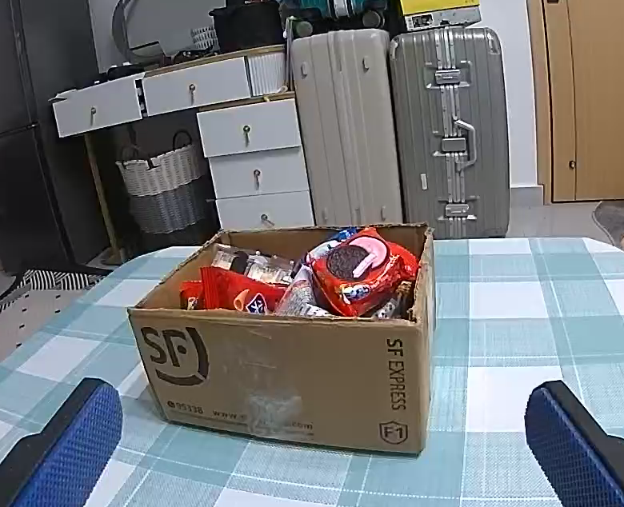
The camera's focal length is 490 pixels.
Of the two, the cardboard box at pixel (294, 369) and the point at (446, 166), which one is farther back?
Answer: the point at (446, 166)
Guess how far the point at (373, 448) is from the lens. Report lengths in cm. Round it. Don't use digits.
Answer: thirty-one centimetres
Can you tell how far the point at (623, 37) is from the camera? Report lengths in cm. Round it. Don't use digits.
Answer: one hundred sixty-eight centimetres
